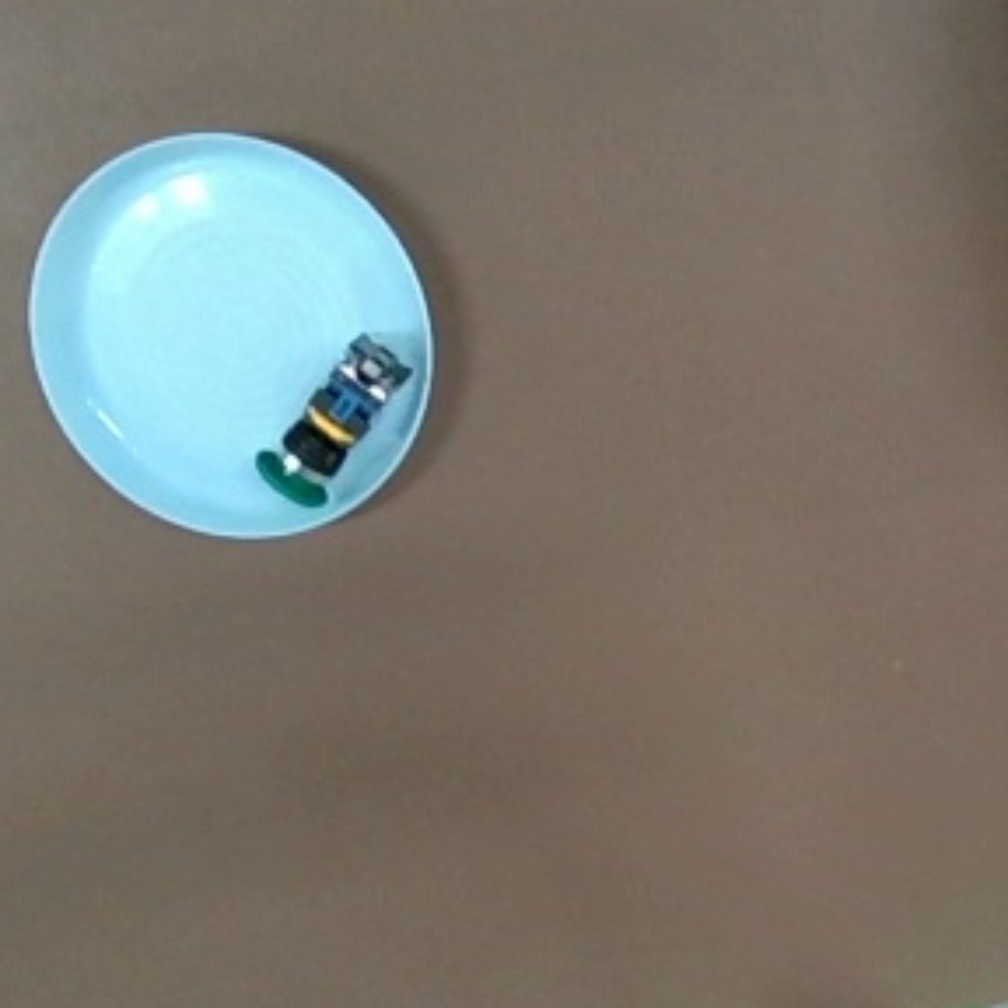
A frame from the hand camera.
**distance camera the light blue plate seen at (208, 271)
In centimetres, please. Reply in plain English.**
The distance from the camera to the light blue plate seen at (208, 271) is 62.5 centimetres.

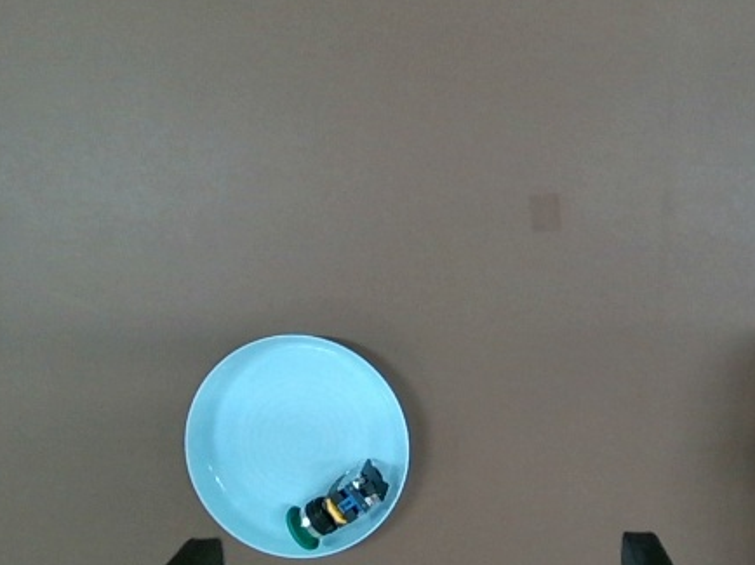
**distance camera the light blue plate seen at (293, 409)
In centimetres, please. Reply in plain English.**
The distance from the camera to the light blue plate seen at (293, 409) is 56.0 centimetres.

